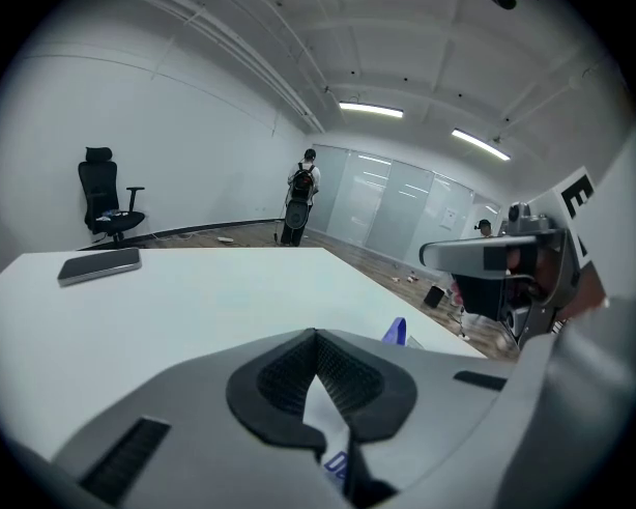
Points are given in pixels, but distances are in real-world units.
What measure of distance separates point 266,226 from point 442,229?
4.258 meters

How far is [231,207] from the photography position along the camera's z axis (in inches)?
104.46

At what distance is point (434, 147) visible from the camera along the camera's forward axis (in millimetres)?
2890

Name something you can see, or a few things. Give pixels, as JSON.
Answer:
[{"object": "wet wipes pack", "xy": [337, 464]}]

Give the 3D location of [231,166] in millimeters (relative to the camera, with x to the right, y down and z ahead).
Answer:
(-1471, -1515, 2268)

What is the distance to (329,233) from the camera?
4.311 m

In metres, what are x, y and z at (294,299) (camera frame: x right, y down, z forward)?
(-0.039, 0.075, 0.255)

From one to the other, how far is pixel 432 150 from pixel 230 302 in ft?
15.656

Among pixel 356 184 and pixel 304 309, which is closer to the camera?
pixel 304 309

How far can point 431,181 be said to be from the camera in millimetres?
3126

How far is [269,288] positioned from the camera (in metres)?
0.258

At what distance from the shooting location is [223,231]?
2.480m

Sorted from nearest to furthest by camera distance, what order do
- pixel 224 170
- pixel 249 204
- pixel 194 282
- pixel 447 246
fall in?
pixel 447 246 → pixel 194 282 → pixel 224 170 → pixel 249 204

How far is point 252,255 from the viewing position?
1.110 ft

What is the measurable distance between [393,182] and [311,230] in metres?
2.482

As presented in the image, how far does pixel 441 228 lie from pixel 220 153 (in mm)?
4848

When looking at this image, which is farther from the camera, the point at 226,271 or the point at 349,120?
the point at 349,120

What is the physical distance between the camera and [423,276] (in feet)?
10.963
